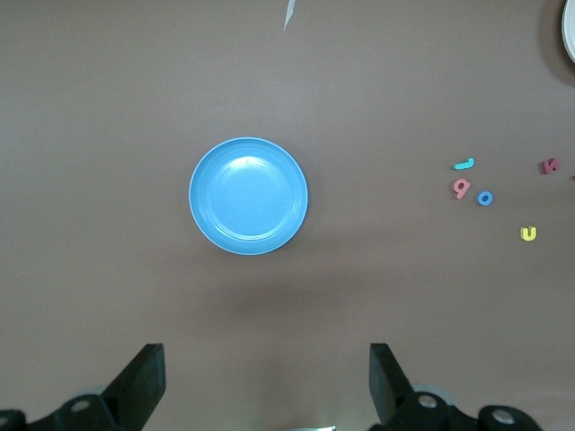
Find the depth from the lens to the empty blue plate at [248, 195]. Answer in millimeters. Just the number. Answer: 595
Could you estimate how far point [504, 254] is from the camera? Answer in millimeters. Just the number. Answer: 632
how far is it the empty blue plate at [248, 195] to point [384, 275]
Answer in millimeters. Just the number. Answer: 284
